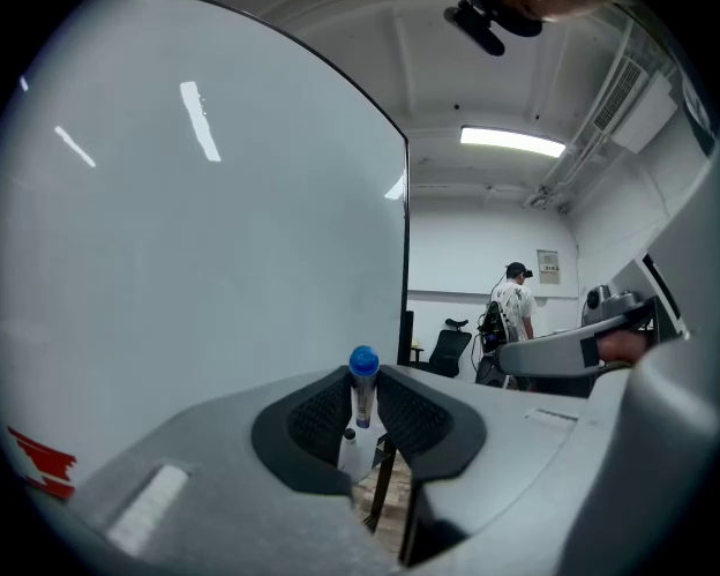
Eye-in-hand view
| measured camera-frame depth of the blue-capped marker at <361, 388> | 9.8 centimetres |
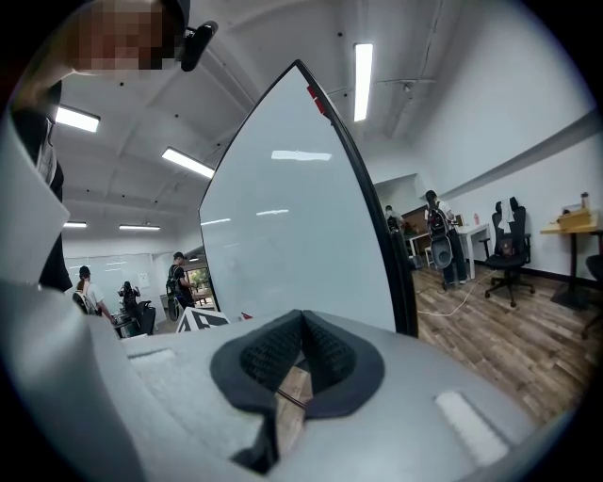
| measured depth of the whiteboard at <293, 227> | 36.1 centimetres |
